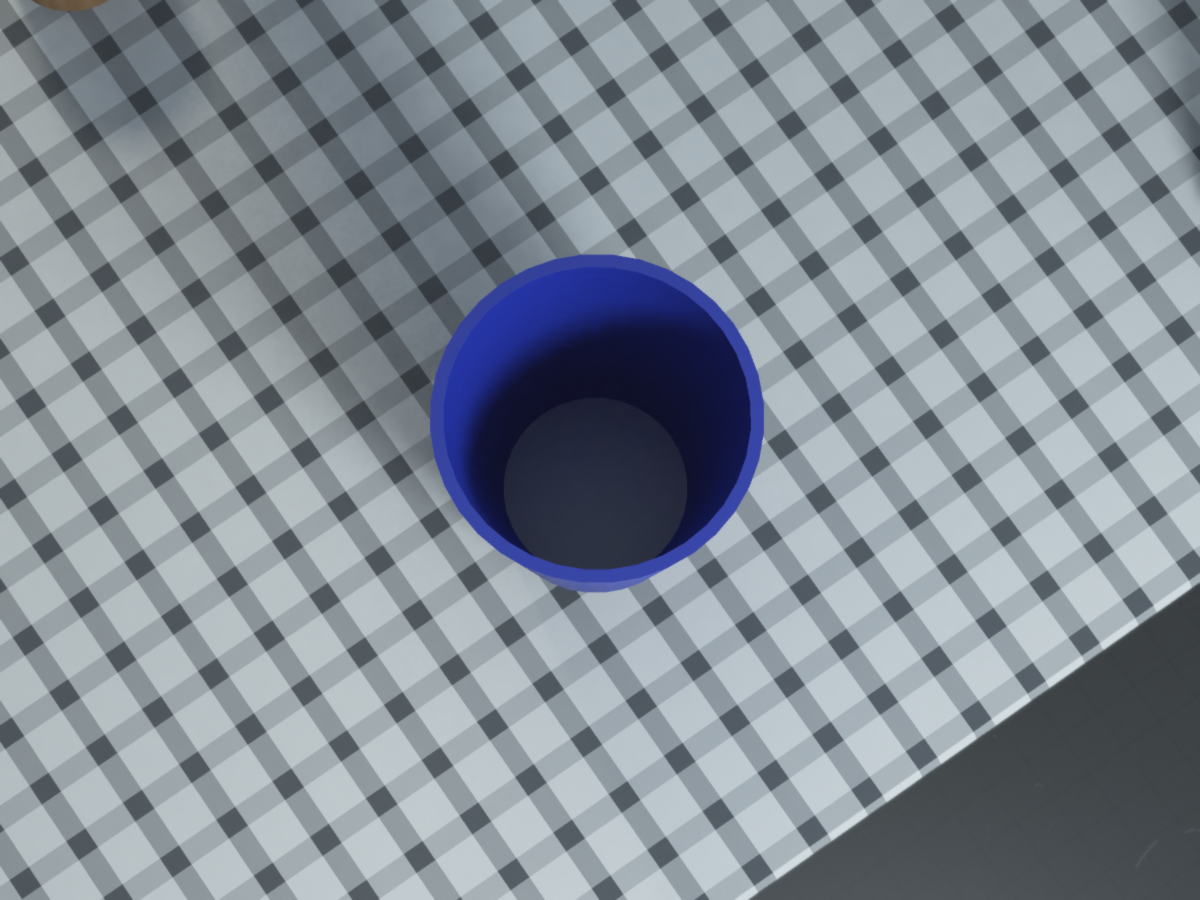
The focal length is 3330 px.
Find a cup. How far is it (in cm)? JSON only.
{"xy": [597, 420], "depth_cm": 84.8}
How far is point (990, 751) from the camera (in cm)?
172.5
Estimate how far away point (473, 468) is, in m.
0.790
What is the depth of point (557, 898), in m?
0.831
